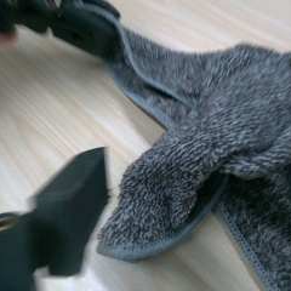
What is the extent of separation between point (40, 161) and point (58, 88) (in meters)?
0.064

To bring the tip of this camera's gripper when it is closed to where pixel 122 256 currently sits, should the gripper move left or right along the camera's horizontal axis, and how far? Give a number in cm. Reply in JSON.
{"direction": "left", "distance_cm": 3.2}

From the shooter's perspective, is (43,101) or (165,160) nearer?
(165,160)

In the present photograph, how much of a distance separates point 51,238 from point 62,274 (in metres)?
0.010

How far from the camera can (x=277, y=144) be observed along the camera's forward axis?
0.321 feet

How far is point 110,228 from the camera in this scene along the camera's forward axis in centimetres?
12.2

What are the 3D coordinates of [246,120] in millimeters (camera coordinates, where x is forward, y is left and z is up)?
(103, -41, 10)

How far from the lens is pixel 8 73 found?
0.229 meters

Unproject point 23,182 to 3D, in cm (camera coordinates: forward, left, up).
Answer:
(17.8, 7.7, -2.4)

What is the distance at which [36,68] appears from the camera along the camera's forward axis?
8.99 inches

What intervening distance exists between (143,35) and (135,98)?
0.239ft

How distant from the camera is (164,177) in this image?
0.360 ft

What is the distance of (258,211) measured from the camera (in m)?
0.136

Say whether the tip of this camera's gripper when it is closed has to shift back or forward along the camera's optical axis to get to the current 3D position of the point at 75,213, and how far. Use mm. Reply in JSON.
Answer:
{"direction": "back", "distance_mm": 41}

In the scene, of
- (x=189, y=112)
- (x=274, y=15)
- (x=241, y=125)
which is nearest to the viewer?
(x=241, y=125)

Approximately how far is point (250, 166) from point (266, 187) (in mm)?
51

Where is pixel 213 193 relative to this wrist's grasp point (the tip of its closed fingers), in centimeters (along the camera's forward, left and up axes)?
(3.1, -1.5, -1.8)

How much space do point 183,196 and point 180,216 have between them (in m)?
0.012

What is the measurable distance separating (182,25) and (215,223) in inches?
6.95

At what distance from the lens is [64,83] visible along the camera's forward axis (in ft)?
0.713

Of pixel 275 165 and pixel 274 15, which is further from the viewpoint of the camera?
pixel 274 15

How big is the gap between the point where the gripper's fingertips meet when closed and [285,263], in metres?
0.064

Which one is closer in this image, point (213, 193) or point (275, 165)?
point (275, 165)

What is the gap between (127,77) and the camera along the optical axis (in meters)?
0.203

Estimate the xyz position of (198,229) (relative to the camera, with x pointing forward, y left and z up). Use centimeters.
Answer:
(15.0, -3.1, -4.9)

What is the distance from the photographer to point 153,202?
0.117 meters

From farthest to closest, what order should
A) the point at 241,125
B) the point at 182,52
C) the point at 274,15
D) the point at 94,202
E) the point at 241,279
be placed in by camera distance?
the point at 274,15 → the point at 182,52 → the point at 241,279 → the point at 241,125 → the point at 94,202
